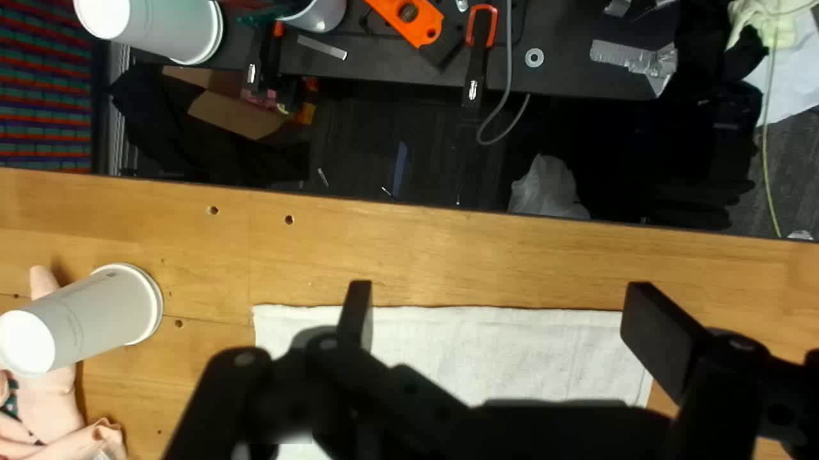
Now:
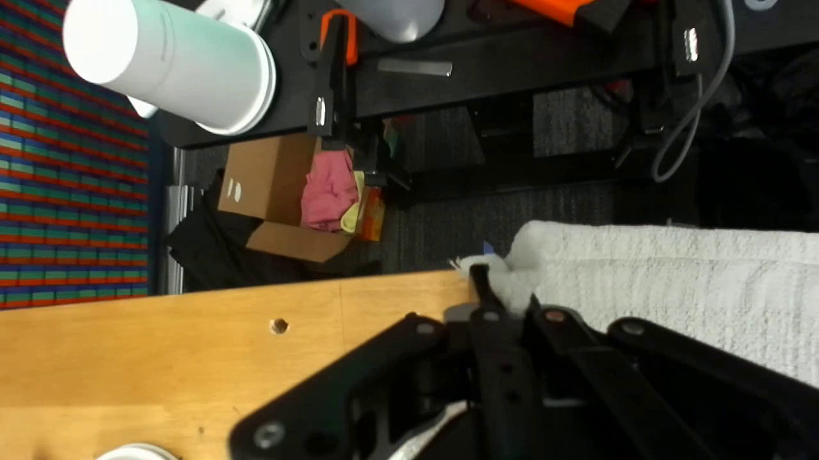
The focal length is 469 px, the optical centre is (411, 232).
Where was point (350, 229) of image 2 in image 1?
[285, 110]
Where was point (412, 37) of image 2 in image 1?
[321, 30]
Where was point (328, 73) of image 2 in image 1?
[259, 47]
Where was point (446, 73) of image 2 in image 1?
[342, 57]
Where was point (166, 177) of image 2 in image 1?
hidden
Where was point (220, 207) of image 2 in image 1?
[164, 71]
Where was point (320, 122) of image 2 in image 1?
[250, 81]
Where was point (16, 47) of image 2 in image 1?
out of view
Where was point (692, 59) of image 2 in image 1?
[471, 98]
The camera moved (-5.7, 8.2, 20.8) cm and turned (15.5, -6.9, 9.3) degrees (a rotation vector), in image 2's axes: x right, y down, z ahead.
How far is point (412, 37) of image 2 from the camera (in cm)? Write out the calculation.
Same point in image 1: (321, 30)
Lens distortion: small
Without the rotation = (321, 30) rotated by (-15.5, 6.9, -9.3) degrees = (364, 180)
Disparity in y = 180 - 37 = 143 px
Pixels from centre = 180 - 232 = -52 px
Depth = (focal length * move down - pixels from centre * move ahead) / disparity = (469 * 8.2 - (-52) * 20.8) / 143 = (3845.8 - (-1081.6)) / 143 = 4927.4 / 143 = 34.5 cm
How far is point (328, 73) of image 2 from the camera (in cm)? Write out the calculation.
Same point in image 1: (259, 47)
Lens distortion: small
Without the rotation = (259, 47) rotated by (-15.5, 6.9, -9.3) degrees = (311, 205)
Disparity in y = 205 - 73 = 132 px
Pixels from centre = 205 - 232 = -27 px
Depth = (focal length * move down - pixels from centre * move ahead) / disparity = (469 * 8.2 - (-27) * 20.8) / 132 = (3845.8 - (-561.6)) / 132 = 4407.4 / 132 = 33.4 cm
